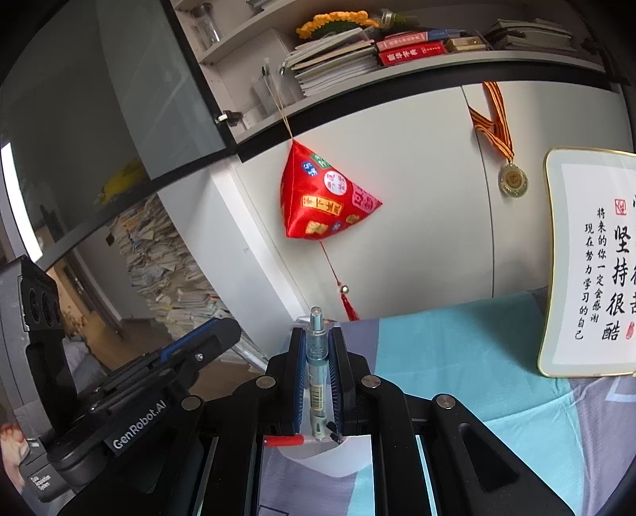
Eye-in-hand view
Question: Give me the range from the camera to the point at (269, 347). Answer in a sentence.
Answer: That's 81.5 cm.

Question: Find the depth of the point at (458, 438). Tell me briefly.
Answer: Looks like 4.9 cm.

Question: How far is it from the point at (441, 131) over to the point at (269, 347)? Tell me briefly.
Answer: ~79.6 cm

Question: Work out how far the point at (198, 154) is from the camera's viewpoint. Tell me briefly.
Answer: Looks like 42.2 cm.

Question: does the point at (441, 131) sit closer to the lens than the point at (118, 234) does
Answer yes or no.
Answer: Yes

